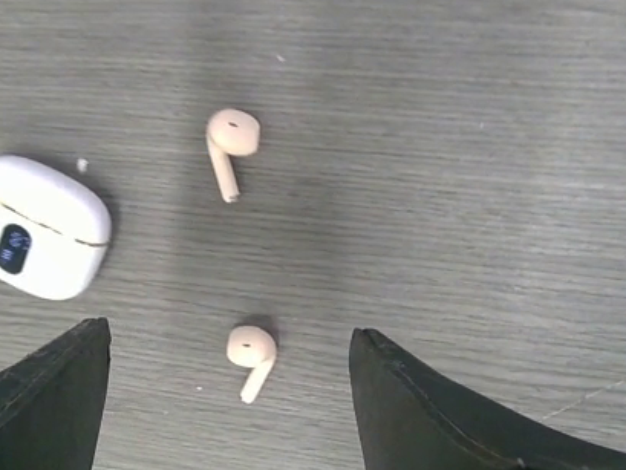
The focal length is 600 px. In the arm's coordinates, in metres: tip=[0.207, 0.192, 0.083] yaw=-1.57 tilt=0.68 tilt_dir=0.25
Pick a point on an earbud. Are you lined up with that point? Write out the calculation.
Earbud: pixel (233, 129)
Spot straight below the gripper: (269, 279)
Error right in the image ≈ -0.011 m
Error up in the image ≈ 0.053 m
Image right, in the arm's axes = (cos(yaw), sin(yaw)) = (cos(-1.57), sin(-1.57)) = (0.001, -1.000)
Image up, in the arm's axes = (-sin(yaw), cos(yaw)) = (1.000, 0.001)
Move = error right × image right + error up × image up = -0.011 × (0.001, -1.000) + 0.053 × (1.000, 0.001) = (0.053, 0.011) m
Target = tip + move = (0.207, 0.192) + (0.053, 0.011) = (0.260, 0.203) m
Length of the move = √(0.053² + 0.011²) = 0.054 m
Lined up (within 0.02 m)? 0.054 ≥ 0.02, so no
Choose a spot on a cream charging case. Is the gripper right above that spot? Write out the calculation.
Cream charging case: pixel (32, 227)
Spot straight below the gripper: (269, 279)
Error right in the image ≈ -0.079 m
Error up in the image ≈ 0.020 m
Image right, in the arm's axes = (cos(yaw), sin(yaw)) = (cos(-1.57), sin(-1.57)) = (0.001, -1.000)
Image up, in the arm's axes = (-sin(yaw), cos(yaw)) = (1.000, 0.001)
Move = error right × image right + error up × image up = -0.079 × (0.001, -1.000) + 0.020 × (1.000, 0.001) = (0.020, 0.079) m
Target = tip + move = (0.207, 0.192) + (0.020, 0.079) = (0.227, 0.271) m
Length of the move = √(0.020² + 0.079²) = 0.081 m
Lined up (within 0.02 m)? 0.081 ≥ 0.02, so no
